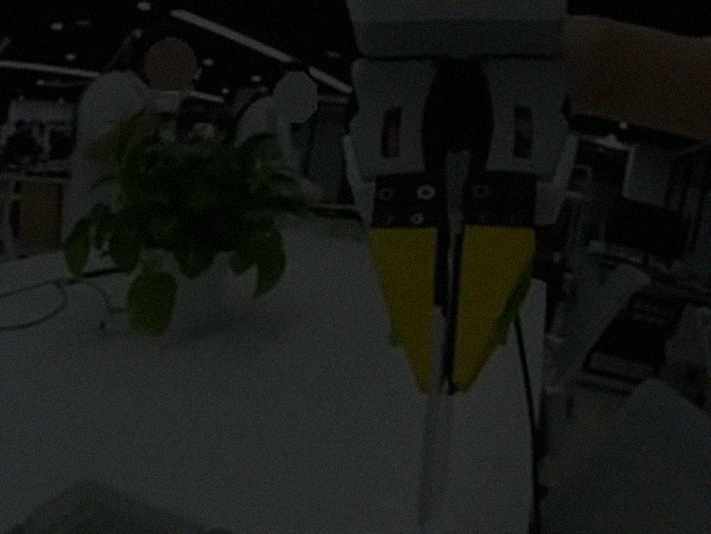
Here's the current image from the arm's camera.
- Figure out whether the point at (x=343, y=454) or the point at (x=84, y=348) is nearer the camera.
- The point at (x=343, y=454).
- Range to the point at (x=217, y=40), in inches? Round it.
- 198 inches.
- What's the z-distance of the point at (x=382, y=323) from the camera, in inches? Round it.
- 36 inches.
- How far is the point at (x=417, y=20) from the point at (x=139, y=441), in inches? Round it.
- 17 inches.
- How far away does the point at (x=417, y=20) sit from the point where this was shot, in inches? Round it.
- 7 inches.
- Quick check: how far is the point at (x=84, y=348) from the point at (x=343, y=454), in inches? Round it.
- 16 inches.
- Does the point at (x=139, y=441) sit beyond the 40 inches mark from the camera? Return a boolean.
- False
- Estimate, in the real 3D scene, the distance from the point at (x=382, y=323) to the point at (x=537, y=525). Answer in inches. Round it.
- 22 inches.
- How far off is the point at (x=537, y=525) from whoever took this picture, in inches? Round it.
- 15 inches.
